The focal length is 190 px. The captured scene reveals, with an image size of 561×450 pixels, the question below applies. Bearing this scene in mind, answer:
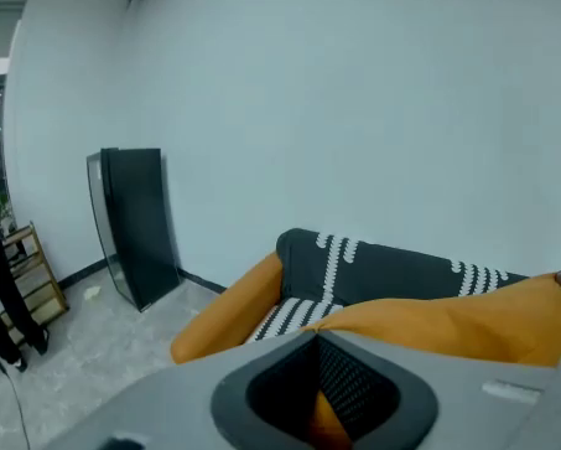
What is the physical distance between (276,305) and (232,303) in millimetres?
282

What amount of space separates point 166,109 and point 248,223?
94.6cm

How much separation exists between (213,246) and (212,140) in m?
0.619

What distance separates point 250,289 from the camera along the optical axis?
63.3 cm

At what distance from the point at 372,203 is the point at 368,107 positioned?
1.228 ft

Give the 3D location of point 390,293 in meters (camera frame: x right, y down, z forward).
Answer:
(0.444, 0.275, 0.645)

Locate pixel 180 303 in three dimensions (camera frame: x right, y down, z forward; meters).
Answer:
(-0.763, 0.562, 1.268)

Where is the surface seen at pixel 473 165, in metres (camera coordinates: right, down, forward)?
(0.690, -0.241, 0.460)

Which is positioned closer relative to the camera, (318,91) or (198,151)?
(318,91)

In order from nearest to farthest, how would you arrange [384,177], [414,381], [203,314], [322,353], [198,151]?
[414,381] → [322,353] → [203,314] → [384,177] → [198,151]

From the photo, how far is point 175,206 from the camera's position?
1.252 m

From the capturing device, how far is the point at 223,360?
0.073 m

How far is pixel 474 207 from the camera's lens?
0.489 metres

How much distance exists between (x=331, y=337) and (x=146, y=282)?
4.981 ft

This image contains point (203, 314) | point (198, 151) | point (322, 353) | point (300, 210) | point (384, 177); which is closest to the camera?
point (322, 353)

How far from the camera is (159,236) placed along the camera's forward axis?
126.1 cm

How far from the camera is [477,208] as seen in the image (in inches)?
19.06

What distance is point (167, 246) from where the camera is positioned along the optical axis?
1339 millimetres

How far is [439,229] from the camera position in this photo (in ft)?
1.896

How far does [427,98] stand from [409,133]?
0.500ft

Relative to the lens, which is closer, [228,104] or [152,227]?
[228,104]

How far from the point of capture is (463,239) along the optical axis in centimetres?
53.2

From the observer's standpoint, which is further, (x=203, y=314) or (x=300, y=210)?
(x=300, y=210)
